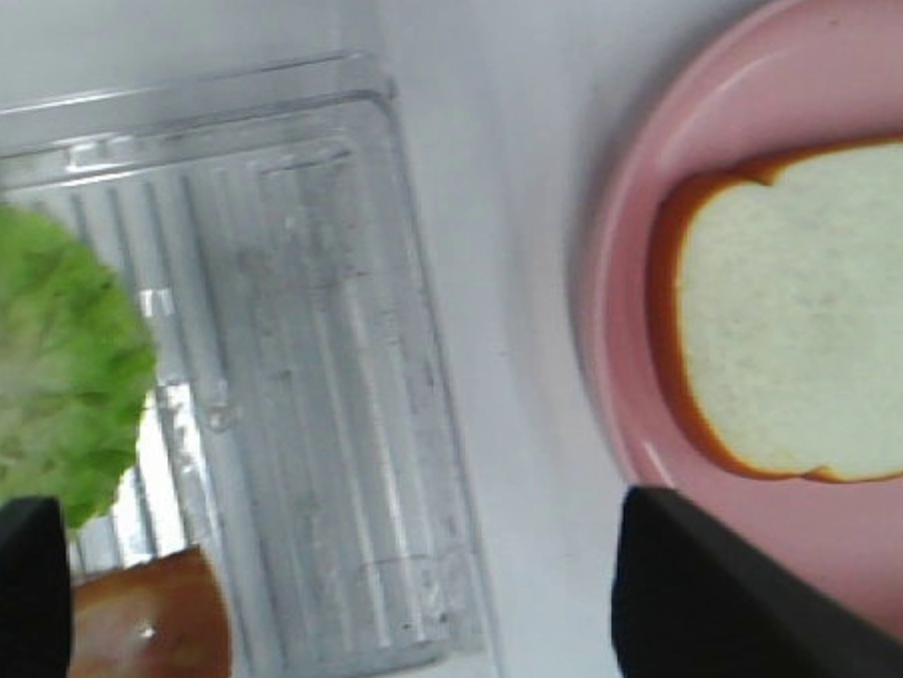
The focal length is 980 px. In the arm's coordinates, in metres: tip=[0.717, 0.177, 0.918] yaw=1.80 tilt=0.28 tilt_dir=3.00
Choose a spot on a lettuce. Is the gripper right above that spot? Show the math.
Lettuce: pixel (10, 347)
Spot straight below the gripper: (262, 342)
Offset right in the picture ≈ -0.073 m
Offset up in the picture ≈ 0.002 m
Picture right, in the arm's axes = (cos(yaw), sin(yaw)) = (cos(1.80), sin(1.80)) = (-0.227, 0.974)
Picture up, in the arm's axes = (-sin(yaw), cos(yaw)) = (-0.974, -0.227)
Move = offset right · picture right + offset up · picture up = -0.073 · (-0.227, 0.974) + 0.002 · (-0.974, -0.227) = (0.015, -0.072) m
Target = tip + move = (0.717, 0.177) + (0.015, -0.072) = (0.732, 0.105) m
Distance to move = √(0.015² + (-0.072)²) = 0.074 m
Lined up (within 0.02 m)? 0.074 ≥ 0.02, so no
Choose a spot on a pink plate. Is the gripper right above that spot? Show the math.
Pink plate: pixel (868, 51)
Spot straight below the gripper: (262, 342)
Offset right in the picture ≈ 0.187 m
Offset up in the picture ≈ 0.093 m
Picture right, in the arm's axes = (cos(yaw), sin(yaw)) = (cos(1.80), sin(1.80)) = (-0.227, 0.974)
Picture up, in the arm's axes = (-sin(yaw), cos(yaw)) = (-0.974, -0.227)
Move = offset right · picture right + offset up · picture up = 0.187 · (-0.227, 0.974) + 0.093 · (-0.974, -0.227) = (-0.133, 0.161) m
Target = tip + move = (0.717, 0.177) + (-0.133, 0.161) = (0.584, 0.338) m
Distance to move = √((-0.133)² + 0.161²) = 0.209 m
Lined up (within 0.02 m)? 0.209 ≥ 0.02, so no
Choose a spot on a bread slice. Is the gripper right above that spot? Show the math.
Bread slice: pixel (814, 277)
Spot straight below the gripper: (262, 342)
Offset right in the picture ≈ 0.163 m
Offset up in the picture ≈ 0.025 m
Picture right, in the arm's axes = (cos(yaw), sin(yaw)) = (cos(1.80), sin(1.80)) = (-0.227, 0.974)
Picture up, in the arm's axes = (-sin(yaw), cos(yaw)) = (-0.974, -0.227)
Move = offset right · picture right + offset up · picture up = 0.163 · (-0.227, 0.974) + 0.025 · (-0.974, -0.227) = (-0.061, 0.153) m
Target = tip + move = (0.717, 0.177) + (-0.061, 0.153) = (0.656, 0.330) m
Distance to move = √((-0.061)² + 0.153²) = 0.165 m
Lined up (within 0.02 m)? 0.165 ≥ 0.02, so no
